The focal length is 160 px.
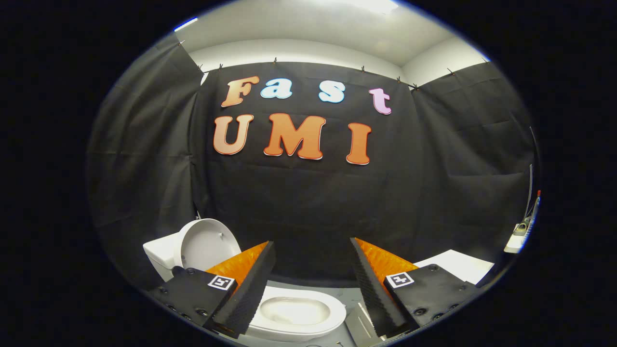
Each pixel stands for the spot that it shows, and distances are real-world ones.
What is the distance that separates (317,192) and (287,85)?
3.548 feet

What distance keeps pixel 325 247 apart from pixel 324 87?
1476 millimetres

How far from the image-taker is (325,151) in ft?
3.518

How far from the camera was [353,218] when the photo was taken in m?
1.052

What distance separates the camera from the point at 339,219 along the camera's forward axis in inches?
41.45

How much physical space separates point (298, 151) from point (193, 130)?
1055 mm

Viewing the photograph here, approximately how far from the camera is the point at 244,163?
106.8 centimetres

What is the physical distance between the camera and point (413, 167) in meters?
1.077

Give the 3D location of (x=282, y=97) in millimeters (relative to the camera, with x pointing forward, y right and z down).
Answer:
(1113, -254, -779)

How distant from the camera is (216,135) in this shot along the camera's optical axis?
3.568ft

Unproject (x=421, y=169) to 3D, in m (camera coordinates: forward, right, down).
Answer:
(1.075, 0.882, -0.094)

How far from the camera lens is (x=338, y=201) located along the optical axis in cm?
105.6

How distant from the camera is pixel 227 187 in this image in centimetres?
107.1

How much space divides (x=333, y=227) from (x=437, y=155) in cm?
110.2
